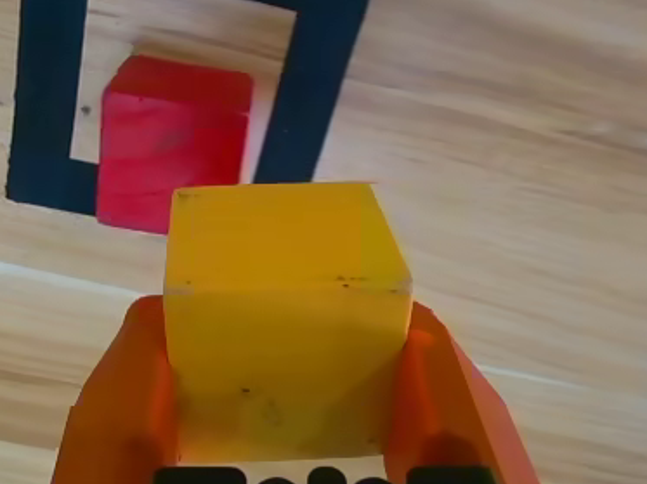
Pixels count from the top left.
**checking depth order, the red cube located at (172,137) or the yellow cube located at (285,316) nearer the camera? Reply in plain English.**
Going with the yellow cube.

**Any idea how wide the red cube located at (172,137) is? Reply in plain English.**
Looks like 3.8 centimetres.

